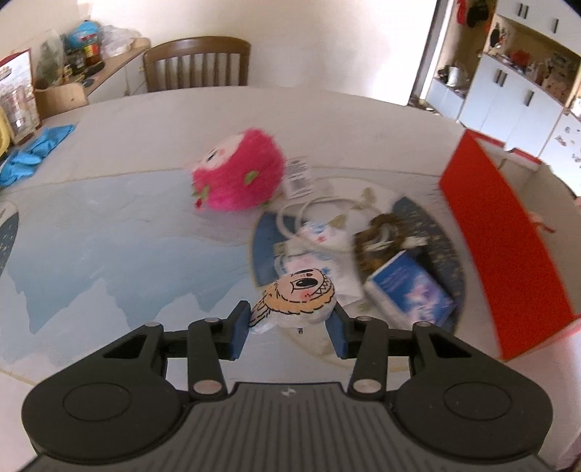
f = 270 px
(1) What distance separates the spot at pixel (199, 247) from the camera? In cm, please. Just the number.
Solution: 26.7
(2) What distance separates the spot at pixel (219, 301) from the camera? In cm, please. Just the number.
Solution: 23.4
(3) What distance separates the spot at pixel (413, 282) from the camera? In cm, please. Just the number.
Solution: 22.6
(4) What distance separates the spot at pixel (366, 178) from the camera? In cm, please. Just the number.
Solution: 36.1
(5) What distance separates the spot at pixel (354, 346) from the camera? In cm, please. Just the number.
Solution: 10.0
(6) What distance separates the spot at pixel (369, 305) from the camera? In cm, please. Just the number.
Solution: 24.1
